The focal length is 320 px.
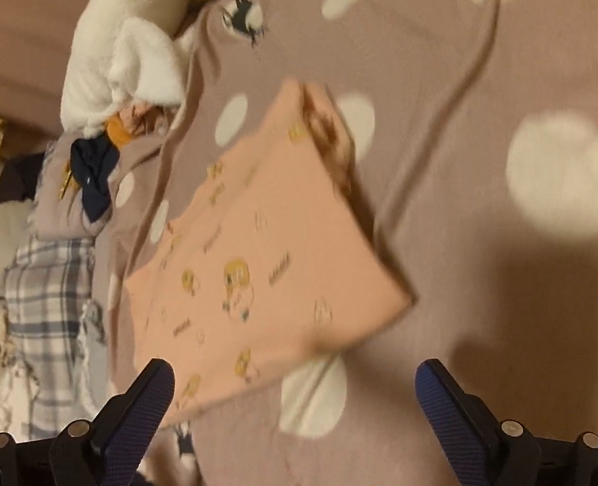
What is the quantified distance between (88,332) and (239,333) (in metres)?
0.595

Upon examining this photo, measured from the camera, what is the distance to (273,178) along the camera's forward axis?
225 mm

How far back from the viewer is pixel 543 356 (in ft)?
0.345

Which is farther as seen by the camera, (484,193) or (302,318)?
(302,318)

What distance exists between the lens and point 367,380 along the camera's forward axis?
0.528 ft

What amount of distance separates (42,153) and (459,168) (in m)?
1.592

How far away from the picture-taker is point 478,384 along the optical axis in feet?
0.403

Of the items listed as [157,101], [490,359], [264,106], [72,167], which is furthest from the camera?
[72,167]

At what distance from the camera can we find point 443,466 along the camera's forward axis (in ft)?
0.384

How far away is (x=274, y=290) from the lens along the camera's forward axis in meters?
0.207

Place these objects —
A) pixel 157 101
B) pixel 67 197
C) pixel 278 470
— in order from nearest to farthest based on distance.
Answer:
pixel 278 470, pixel 157 101, pixel 67 197

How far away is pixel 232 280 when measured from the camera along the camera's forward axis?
239 millimetres

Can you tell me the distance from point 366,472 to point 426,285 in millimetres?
110

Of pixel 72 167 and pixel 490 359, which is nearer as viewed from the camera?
pixel 490 359

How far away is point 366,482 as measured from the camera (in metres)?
0.140

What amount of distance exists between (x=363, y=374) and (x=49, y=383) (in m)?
0.793

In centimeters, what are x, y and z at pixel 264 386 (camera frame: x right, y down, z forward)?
(-2.5, 10.2, 21.3)

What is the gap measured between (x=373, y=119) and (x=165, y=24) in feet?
1.367

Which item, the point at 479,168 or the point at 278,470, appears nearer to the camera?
the point at 479,168

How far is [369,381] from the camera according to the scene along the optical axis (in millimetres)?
160

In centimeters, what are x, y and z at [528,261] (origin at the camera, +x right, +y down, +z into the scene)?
(10.7, 0.6, 12.2)

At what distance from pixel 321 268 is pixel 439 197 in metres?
0.079

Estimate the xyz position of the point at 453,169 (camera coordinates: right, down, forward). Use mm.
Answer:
(85, -43, 160)
